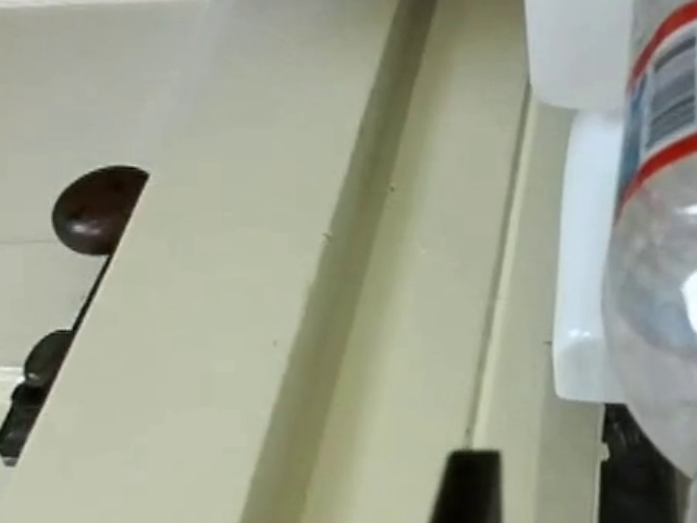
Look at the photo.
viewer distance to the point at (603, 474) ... 13.8 inches
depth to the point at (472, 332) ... 17.3 inches
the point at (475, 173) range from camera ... 20.0 inches
